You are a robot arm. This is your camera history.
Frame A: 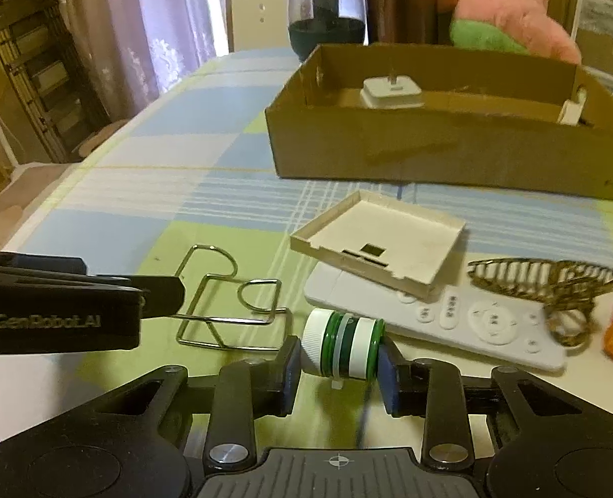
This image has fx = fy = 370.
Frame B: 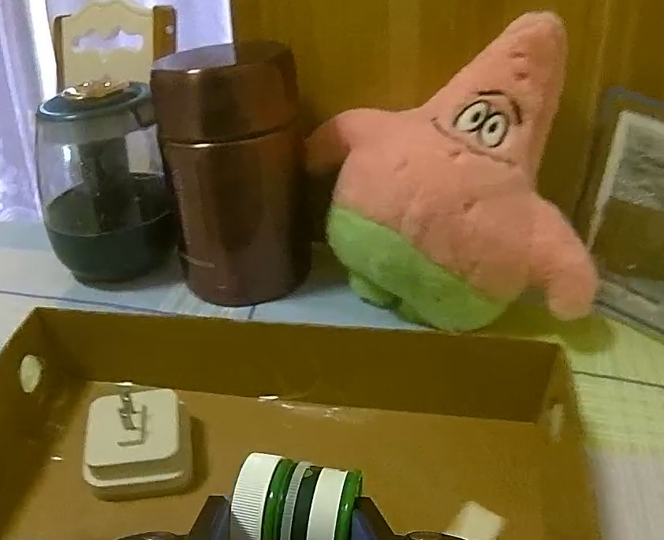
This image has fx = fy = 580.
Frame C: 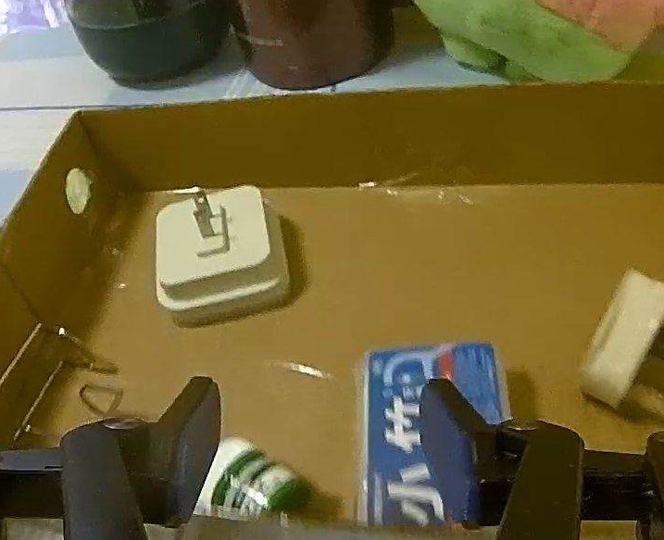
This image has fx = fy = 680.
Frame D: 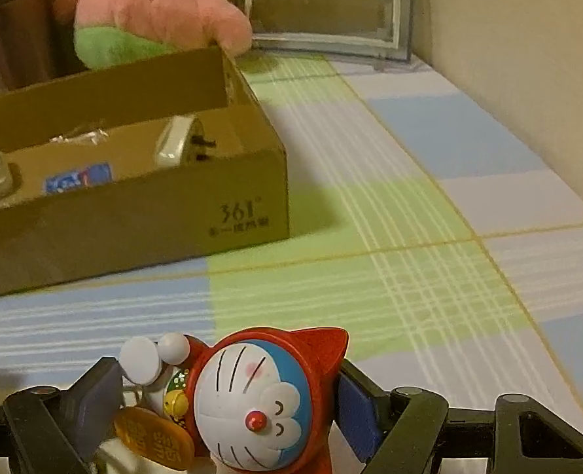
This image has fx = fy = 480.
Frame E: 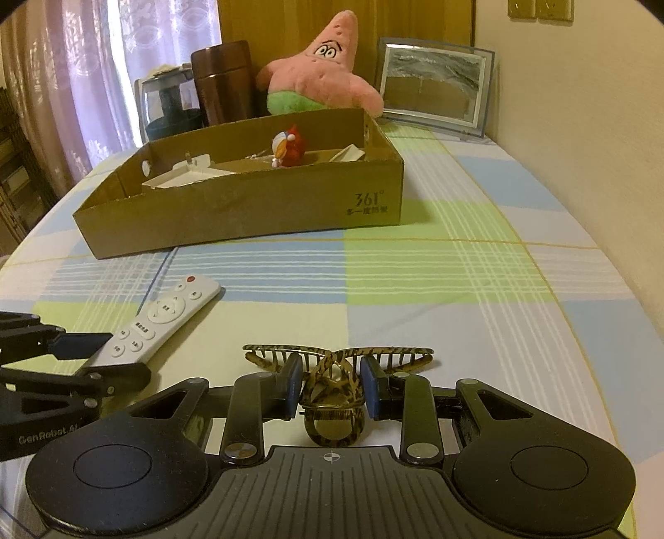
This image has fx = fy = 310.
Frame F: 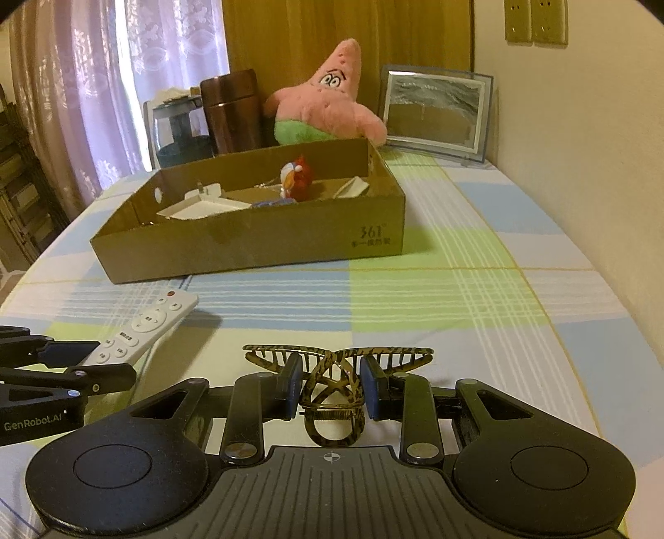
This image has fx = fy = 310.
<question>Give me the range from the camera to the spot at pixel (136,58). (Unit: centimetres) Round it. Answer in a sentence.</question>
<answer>That's 99 cm.</answer>
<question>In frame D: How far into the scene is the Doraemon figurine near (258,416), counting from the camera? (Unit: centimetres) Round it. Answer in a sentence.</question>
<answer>I'd estimate 11 cm.</answer>
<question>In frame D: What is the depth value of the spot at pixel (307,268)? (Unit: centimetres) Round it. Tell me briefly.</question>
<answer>About 29 cm from the camera.</answer>
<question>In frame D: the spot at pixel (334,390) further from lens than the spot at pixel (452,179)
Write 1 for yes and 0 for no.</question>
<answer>0</answer>
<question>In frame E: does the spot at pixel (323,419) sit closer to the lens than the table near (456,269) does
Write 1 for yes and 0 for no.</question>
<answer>1</answer>
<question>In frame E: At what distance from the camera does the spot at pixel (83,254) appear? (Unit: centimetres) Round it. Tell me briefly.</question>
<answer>Approximately 29 cm.</answer>
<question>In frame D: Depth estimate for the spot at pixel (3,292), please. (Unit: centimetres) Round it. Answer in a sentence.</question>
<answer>I'd say 27 cm.</answer>
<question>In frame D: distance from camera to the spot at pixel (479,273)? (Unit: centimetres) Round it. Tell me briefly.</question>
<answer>28 cm.</answer>
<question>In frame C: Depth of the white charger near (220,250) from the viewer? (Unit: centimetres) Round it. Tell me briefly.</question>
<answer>About 32 cm from the camera.</answer>
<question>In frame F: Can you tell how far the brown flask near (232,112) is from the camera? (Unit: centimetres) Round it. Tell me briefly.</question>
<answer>Somewhere near 47 cm.</answer>
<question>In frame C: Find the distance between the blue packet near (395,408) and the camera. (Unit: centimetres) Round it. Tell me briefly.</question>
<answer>Somewhere near 24 cm.</answer>
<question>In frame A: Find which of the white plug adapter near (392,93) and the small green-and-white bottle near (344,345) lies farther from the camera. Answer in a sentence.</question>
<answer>I think the white plug adapter.</answer>
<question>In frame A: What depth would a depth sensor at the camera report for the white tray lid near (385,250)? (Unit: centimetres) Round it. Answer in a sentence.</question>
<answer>It's about 22 cm away.</answer>
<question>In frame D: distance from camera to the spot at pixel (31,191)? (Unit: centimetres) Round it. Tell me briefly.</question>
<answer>Depth: 36 cm.</answer>
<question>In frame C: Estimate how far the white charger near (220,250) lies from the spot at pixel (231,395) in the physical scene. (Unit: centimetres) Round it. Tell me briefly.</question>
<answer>About 7 cm, straight-line.</answer>
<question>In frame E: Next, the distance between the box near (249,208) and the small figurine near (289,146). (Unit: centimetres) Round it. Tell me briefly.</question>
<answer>Somewhere around 14 cm.</answer>
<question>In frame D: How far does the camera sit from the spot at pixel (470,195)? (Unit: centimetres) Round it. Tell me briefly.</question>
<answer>Looks like 34 cm.</answer>
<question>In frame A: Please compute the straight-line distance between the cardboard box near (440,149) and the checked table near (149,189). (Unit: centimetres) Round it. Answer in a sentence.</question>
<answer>That's roughly 26 cm.</answer>
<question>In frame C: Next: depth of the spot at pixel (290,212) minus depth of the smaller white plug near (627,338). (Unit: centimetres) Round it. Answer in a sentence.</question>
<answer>It's 13 cm deeper.</answer>
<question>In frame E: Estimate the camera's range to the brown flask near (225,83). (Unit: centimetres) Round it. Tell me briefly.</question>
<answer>Somewhere near 43 cm.</answer>
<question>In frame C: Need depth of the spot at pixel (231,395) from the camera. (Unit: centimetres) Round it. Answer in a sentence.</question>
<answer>Its depth is about 30 cm.</answer>
